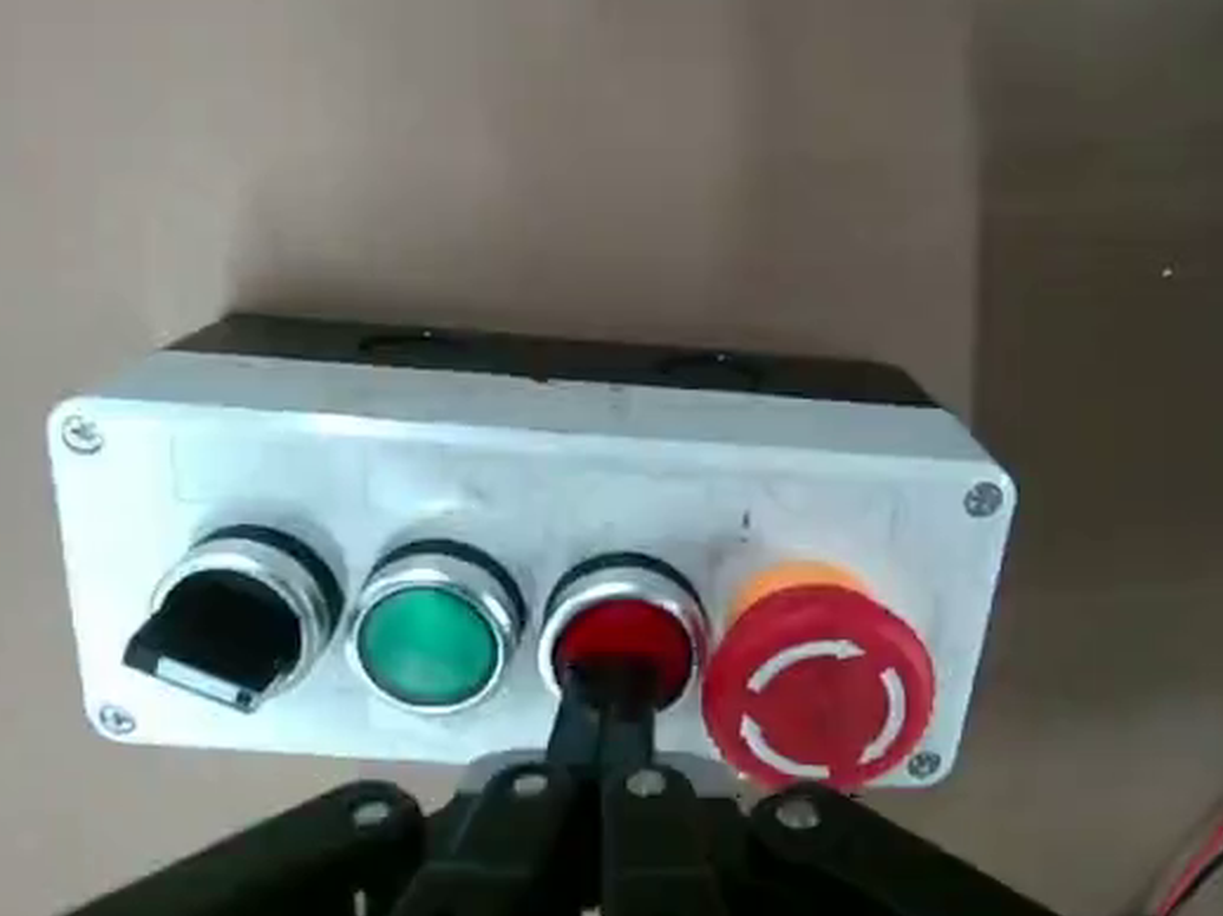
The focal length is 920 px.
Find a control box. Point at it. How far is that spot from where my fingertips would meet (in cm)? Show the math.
Where the fingertips would meet: pixel (616, 711), depth ≈ 15.6 cm
Control box: pixel (348, 537), depth ≈ 16.2 cm
Ahead = object depth - fingertip depth = 16.2 - 15.6 = 0.6 cm
Right of the fingertips ≈ -4.8 cm
Down from the fingertips ≈ -2.9 cm
Total distance = √(ahead² + right² + down²) = √(0.6² + (-4.8)² + (-2.9)²) = 5.6 cm
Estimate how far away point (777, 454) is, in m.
0.162
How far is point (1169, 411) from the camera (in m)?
0.229
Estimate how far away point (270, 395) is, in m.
0.164
